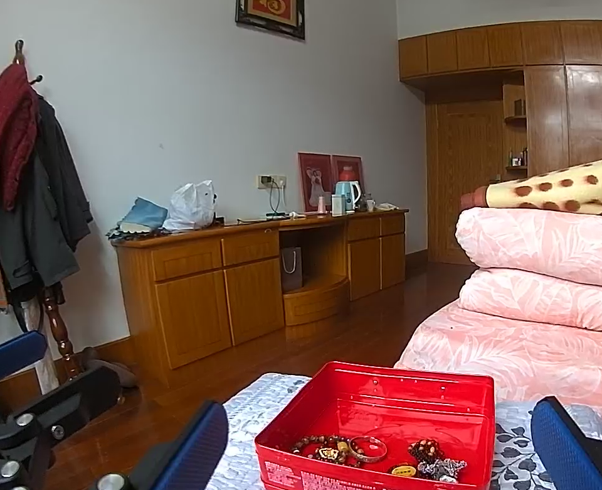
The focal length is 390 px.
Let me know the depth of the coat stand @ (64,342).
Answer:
1.404 meters.
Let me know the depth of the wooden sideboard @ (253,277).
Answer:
2.003 meters.
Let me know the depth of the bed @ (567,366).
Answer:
0.673 meters.
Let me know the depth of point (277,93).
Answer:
2.648 meters.
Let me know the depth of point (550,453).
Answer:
0.080 meters.
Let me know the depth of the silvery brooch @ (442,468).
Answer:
0.345 meters.
